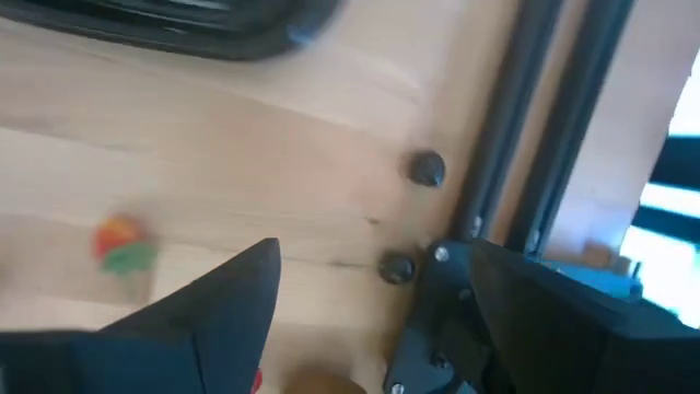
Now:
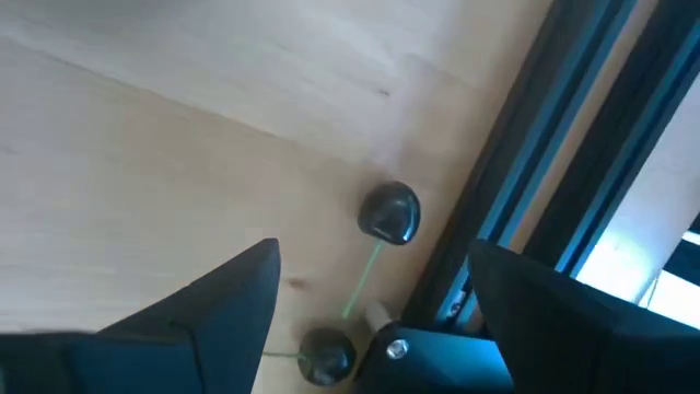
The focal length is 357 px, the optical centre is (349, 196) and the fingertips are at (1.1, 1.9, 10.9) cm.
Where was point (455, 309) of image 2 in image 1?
[476, 229]
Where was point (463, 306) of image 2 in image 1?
[482, 228]
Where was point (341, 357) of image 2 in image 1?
[407, 265]
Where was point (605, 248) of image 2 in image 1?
[583, 194]
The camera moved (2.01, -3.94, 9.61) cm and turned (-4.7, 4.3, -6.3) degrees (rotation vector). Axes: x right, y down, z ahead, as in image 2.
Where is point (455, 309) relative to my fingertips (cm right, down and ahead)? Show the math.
In image 1: (476, 229)
Lens distortion: small
Corrected for the turn = (476, 229) rotated by (4.7, -4.3, 6.3) degrees = (443, 211)
Shift in y = 211 - 309 = -98 px
Pixels from centre = 211 - 196 = 15 px
Depth = (focal length × move down - pixels from centre × move ahead) / shift = (357 × (-3.94) - 15 × 9.61) / (-98) = (-1406.58 - 144.15) / (-98) = -1550.73 / (-98) = 15.8 cm
Right of the camera = (x - centre x) × depth / focal length = (455 - 349) × 15.8 / 357 = 4.7 cm
Down from the camera = (y - centre y) × depth / focal length = (309 - 196) × 15.8 / 357 = 5.0 cm
From the fingertips = (right, down, depth) - fingertips = (4.7, 5.0, 15.8) - (1.1, 1.9, 10.9) = (3.6, 3.1, 4.9) cm
Between the fingers? no
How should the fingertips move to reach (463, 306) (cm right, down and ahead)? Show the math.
In image 1: (482, 228)
Lens distortion: small
Corrected for the turn = (482, 228) rotated by (4.7, -4.3, 6.3) degrees = (449, 211)
Shift in y = 211 - 306 = -95 px
Pixels from centre = 211 - 196 = 15 px
Depth = (focal length × move down - pixels from centre × move ahead) / shift = (357 × (-3.94) - 15 × 9.61) / (-95) = (-1406.58 - 144.15) / (-95) = -1550.73 / (-95) = 16.3 cm
Right of the camera = (x - centre x) × depth / focal length = (463 - 349) × 16.3 / 357 = 5.2 cm
Down from the camera = (y - centre y) × depth / focal length = (306 - 196) × 16.3 / 357 = 5.0 cm
From the fingertips = (right, down, depth) - fingertips = (5.2, 5.0, 16.3) - (1.1, 1.9, 10.9) = (4.1, 3.1, 5.4) cm
Between the fingers? no
